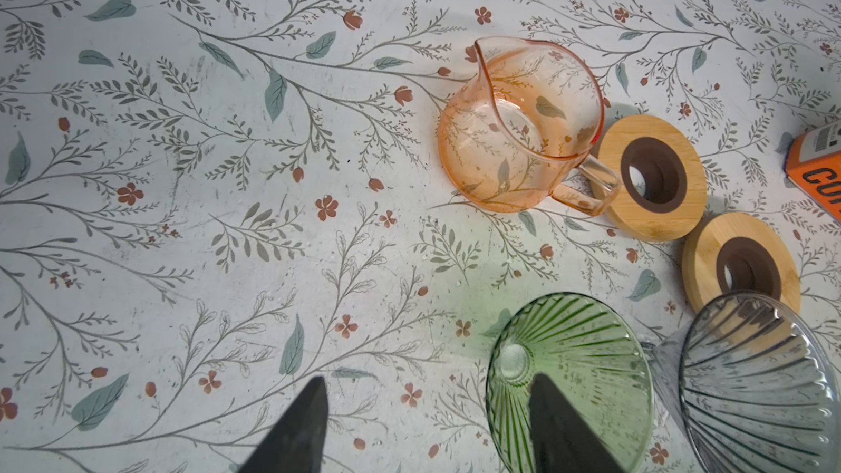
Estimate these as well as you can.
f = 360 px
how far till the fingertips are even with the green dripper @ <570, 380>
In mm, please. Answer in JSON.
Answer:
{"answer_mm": 96}
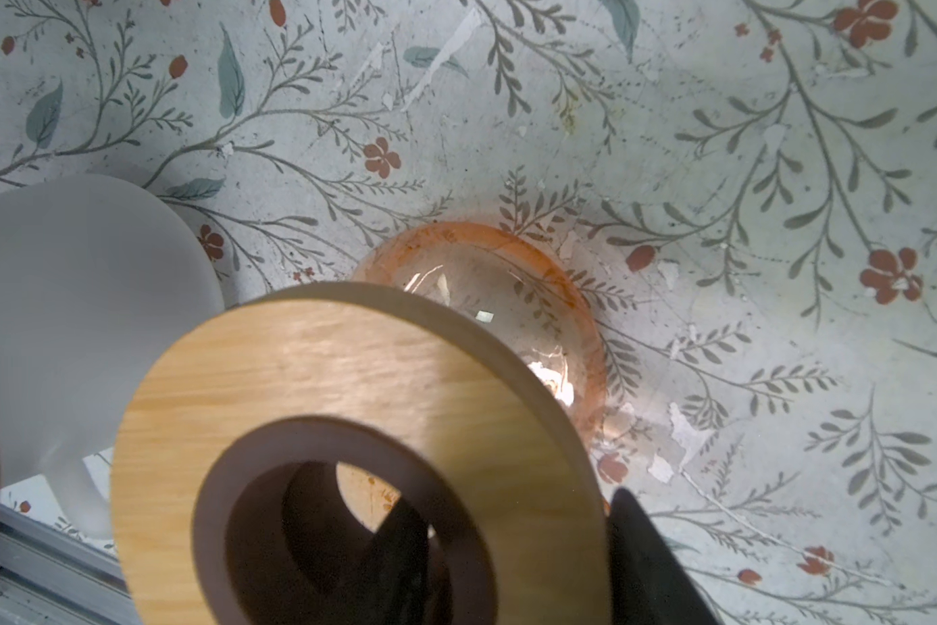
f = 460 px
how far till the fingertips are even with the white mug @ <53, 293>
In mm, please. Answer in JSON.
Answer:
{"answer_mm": 55}
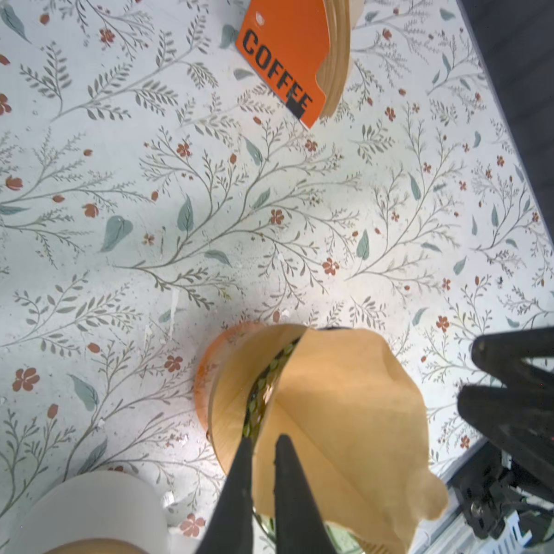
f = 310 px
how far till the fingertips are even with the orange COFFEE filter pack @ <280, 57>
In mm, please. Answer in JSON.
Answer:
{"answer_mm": 295}
